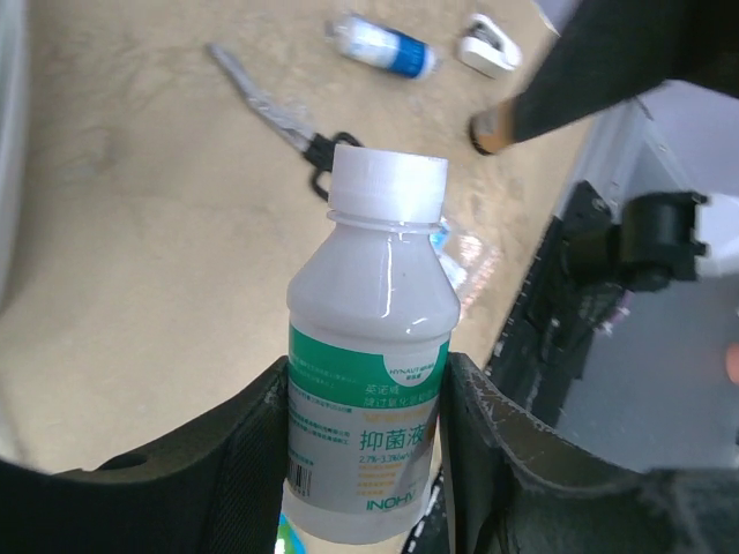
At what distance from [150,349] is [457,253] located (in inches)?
10.63

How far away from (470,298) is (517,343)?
0.076m

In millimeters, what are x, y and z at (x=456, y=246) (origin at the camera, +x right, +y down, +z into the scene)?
(82, -29, 462)

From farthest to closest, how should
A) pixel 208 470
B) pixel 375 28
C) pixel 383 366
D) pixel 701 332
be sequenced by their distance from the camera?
pixel 701 332 > pixel 375 28 > pixel 383 366 > pixel 208 470

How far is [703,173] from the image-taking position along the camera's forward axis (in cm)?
70.5

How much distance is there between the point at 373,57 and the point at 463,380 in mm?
365

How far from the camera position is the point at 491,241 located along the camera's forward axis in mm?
499

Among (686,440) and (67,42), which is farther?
(686,440)

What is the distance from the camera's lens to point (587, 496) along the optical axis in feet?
0.139

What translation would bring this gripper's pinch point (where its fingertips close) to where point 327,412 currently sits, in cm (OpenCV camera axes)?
(-1.2, 0.6, -2.9)

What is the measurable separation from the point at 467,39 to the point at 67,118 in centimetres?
35.5

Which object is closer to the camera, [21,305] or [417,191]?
[417,191]

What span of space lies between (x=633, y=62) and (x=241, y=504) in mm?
179

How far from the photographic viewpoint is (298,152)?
39.6 centimetres

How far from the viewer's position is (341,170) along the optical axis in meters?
0.117

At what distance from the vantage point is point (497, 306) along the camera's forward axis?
0.494m

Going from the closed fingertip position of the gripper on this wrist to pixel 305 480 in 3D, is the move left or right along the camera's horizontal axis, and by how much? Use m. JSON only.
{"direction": "left", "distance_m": 0.019}

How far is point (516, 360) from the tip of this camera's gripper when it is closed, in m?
0.381

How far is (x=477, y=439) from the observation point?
0.093 m

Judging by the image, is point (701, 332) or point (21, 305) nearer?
point (21, 305)

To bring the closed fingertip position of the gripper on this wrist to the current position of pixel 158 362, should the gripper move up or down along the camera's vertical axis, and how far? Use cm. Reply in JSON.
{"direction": "down", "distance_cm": 2.9}

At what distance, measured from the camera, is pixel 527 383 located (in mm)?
496

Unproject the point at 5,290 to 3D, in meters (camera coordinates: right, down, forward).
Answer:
(-0.204, 0.008, 0.291)

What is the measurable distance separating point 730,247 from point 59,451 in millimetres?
509

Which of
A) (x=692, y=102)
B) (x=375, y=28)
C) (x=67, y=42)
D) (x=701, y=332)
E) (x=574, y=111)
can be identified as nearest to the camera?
(x=574, y=111)

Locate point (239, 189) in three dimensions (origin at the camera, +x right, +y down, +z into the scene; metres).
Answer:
(-0.094, -0.063, 0.368)

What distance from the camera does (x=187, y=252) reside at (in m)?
0.344
